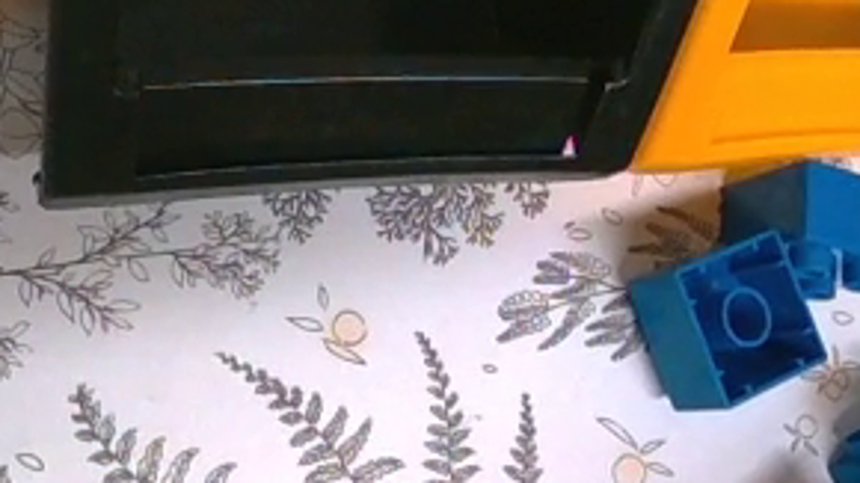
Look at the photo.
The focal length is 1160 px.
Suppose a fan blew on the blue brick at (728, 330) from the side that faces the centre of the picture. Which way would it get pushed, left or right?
right
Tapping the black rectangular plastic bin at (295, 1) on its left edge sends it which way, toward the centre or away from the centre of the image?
toward the centre
